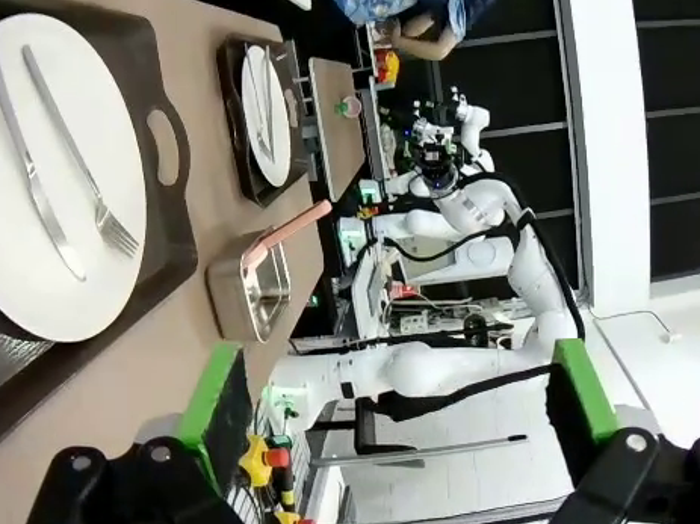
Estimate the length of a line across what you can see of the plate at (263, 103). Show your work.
Real size ≈ 25.8 cm
Edges: (254, 45), (278, 187)
Apparent size = √((278 − 254)² + (187 − 45)²) = 144 px
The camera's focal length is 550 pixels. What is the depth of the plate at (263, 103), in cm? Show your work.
Depth = focal length × real size ÷ apparent size = 550 × 25.8 ÷ 144 = 98.5 cm
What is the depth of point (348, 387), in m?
1.185
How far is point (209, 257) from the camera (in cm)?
69.1
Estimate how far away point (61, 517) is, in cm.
7.7
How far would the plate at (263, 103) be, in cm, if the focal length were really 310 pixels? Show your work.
Depth = focal length × real size ÷ apparent size = 310 × 25.8 ÷ 144 = 55.5 cm
